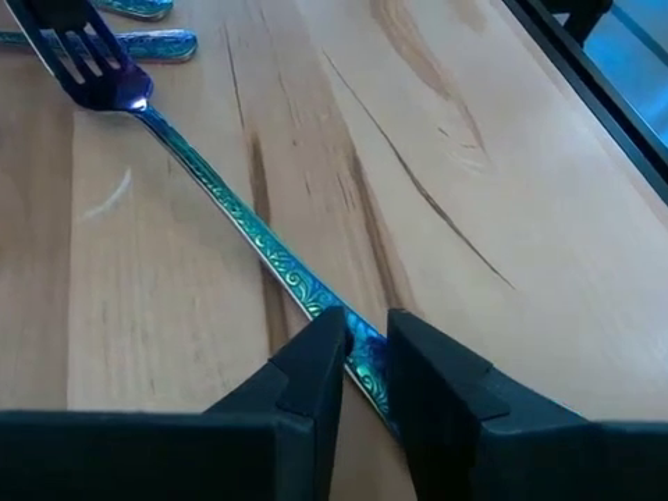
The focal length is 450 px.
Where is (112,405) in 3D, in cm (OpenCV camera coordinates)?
(-4.5, 3.1, 8.8)

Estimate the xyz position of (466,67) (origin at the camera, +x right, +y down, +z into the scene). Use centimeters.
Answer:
(4.6, -6.3, 15.7)

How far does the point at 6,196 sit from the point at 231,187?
56mm

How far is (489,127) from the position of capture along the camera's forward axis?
0.473ft

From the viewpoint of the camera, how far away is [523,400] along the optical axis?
64mm

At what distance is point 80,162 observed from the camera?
11.5 centimetres

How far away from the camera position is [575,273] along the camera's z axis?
11.9 cm

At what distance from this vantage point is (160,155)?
120 millimetres

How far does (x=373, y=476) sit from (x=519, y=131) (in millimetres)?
112

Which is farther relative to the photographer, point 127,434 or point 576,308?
point 576,308

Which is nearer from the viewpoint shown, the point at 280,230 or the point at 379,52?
the point at 280,230

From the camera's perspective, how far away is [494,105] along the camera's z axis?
0.150 meters

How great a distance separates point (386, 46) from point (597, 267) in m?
0.098

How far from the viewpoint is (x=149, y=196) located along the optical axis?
0.368ft

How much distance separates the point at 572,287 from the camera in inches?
4.60

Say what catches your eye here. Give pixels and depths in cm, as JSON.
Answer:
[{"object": "iridescent teal-and-purple fork", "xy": [215, 195], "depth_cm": 10.9}]

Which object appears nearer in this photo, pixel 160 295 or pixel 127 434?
pixel 127 434
